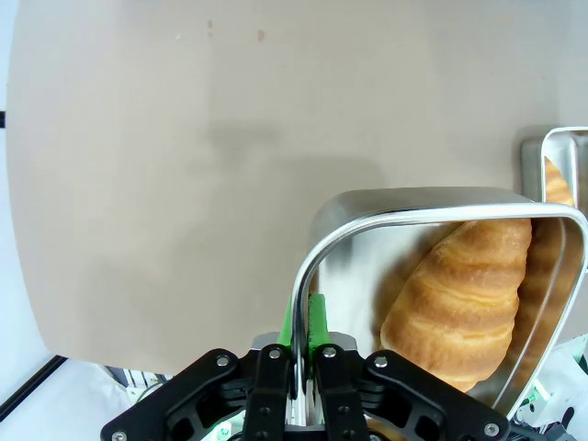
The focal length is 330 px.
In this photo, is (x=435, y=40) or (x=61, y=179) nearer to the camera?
(x=435, y=40)

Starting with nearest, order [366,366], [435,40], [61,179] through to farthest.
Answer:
[366,366], [435,40], [61,179]

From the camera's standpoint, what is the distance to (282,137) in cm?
33.1

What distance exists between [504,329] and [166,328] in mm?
367

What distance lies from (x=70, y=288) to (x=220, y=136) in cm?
29.1

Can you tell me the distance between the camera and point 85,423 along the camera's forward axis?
3.614 feet

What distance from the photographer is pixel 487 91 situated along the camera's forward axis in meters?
0.315

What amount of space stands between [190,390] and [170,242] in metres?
0.291

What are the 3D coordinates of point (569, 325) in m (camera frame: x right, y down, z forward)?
(0.445, 0.162, 0.387)

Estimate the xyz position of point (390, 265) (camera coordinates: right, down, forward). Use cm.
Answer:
(5.5, 2.3, 18.1)

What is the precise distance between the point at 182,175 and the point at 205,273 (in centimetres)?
11.1

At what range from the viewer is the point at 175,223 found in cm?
35.2

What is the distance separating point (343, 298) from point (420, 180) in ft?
0.674

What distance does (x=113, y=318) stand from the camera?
1.250ft

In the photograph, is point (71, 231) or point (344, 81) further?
point (71, 231)

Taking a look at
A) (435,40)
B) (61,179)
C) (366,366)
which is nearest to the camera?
(366,366)

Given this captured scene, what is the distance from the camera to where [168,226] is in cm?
35.3

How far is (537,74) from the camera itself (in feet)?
1.006

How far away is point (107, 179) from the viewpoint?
0.341 meters

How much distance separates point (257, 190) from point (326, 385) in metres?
0.272

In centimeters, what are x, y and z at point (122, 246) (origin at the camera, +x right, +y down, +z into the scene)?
(-20.3, 2.5, 35.9)

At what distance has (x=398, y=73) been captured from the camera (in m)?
0.314

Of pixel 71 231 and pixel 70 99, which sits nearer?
pixel 70 99
